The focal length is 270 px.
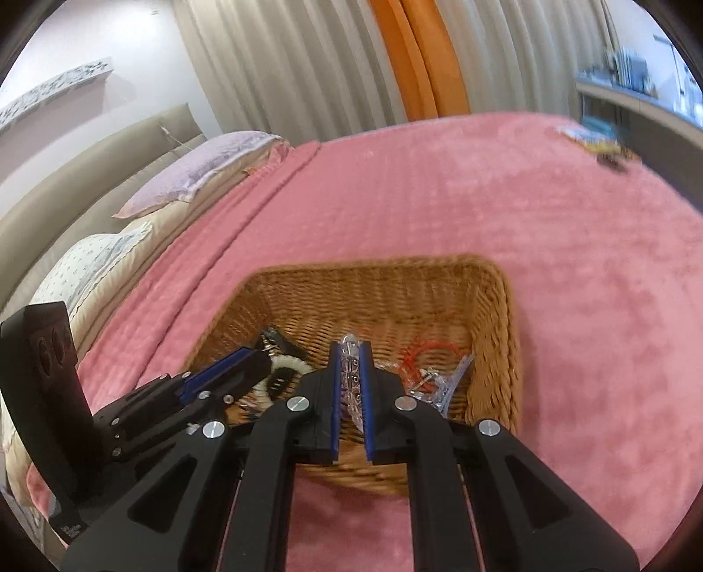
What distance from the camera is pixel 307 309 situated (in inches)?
12.04

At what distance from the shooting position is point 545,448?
0.131 metres

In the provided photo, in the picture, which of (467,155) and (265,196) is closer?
(467,155)

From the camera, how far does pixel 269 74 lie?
4.548 ft

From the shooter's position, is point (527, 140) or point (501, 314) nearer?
point (501, 314)

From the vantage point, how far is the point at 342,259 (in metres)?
0.381

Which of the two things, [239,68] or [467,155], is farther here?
[239,68]

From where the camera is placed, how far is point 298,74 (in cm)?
136.5

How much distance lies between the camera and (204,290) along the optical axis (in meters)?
0.456

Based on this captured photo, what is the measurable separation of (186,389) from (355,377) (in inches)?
4.10

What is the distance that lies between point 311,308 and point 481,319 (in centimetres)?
18.0

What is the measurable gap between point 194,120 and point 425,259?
1.748m

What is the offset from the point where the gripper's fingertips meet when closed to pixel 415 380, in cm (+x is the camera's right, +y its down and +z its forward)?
(4.8, 3.5, 6.4)

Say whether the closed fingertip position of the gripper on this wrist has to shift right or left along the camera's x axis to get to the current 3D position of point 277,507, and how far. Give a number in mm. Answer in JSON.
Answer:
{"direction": "left", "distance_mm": 17}

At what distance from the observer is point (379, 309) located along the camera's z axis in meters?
0.267

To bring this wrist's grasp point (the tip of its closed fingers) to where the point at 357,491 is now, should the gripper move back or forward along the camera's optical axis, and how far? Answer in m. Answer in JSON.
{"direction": "forward", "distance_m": 0.029}

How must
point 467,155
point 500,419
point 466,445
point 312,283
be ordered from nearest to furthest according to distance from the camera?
point 466,445 → point 500,419 → point 312,283 → point 467,155

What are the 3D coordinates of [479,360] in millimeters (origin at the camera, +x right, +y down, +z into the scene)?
(99, 57, 186)

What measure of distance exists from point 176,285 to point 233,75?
1.868 metres

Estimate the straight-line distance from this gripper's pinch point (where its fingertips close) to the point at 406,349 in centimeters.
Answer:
11.4

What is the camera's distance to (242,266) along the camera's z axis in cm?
46.9

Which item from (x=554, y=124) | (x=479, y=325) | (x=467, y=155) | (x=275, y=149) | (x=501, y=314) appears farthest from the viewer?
(x=275, y=149)

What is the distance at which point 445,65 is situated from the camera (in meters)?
1.164

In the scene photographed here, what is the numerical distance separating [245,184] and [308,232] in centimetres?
56.7

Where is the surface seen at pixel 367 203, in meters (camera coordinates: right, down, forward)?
(0.032, -0.154, 0.495)

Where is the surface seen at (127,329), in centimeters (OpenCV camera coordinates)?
(-46.8, 9.2, 41.9)

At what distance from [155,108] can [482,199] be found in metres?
1.902
